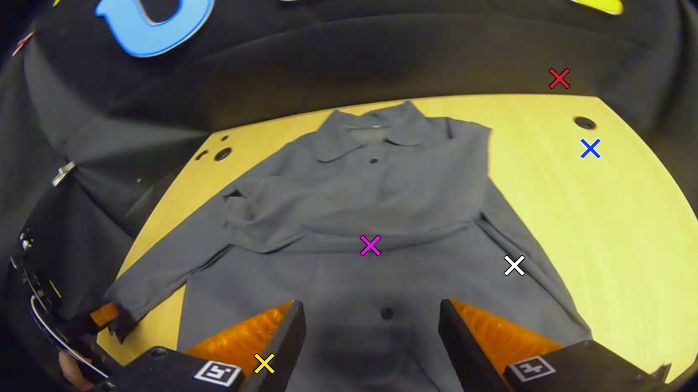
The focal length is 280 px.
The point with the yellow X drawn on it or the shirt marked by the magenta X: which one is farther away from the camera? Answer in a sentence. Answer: That's the shirt marked by the magenta X.
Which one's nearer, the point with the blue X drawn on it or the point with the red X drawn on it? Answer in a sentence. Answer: I'd say the point with the blue X drawn on it.
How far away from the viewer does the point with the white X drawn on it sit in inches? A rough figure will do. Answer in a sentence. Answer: The camera is 10 in from the point with the white X drawn on it.
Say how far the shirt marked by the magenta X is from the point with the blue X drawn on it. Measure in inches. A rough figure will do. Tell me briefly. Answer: Just about 17 in.
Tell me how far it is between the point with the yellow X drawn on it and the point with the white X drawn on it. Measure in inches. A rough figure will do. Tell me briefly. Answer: Estimated: 11 in.
